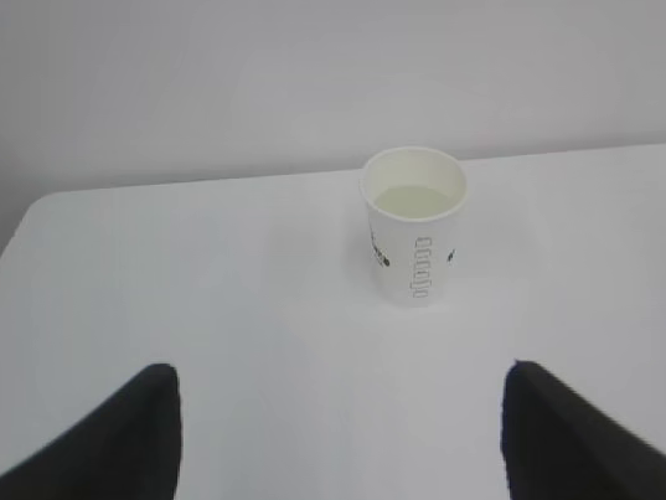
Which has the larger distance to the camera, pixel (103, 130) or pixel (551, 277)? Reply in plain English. Pixel (103, 130) is farther.
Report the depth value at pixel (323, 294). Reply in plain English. It's roughly 0.529 metres from the lens.
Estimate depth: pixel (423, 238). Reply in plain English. 0.440 metres.
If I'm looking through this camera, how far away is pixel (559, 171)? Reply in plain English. Maybe 0.621 metres.
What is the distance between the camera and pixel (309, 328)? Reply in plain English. About 0.503 metres.
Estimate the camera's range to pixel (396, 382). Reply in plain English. 0.456 metres, roughly.
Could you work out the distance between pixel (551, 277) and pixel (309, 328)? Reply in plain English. They're about 0.208 metres apart.
